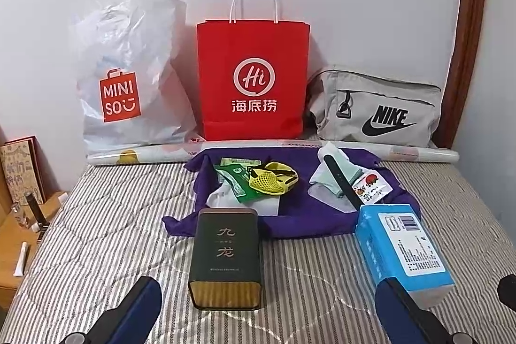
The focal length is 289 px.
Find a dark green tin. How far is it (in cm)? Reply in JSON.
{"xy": [227, 258], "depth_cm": 31.4}
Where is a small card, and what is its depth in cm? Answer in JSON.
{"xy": [371, 188], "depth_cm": 48.1}
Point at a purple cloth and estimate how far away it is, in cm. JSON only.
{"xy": [302, 221], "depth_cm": 41.3}
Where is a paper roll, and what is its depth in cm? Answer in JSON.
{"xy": [265, 145], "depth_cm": 57.1}
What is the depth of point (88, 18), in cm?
41.7
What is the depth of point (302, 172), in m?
0.559
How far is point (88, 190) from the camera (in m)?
0.494
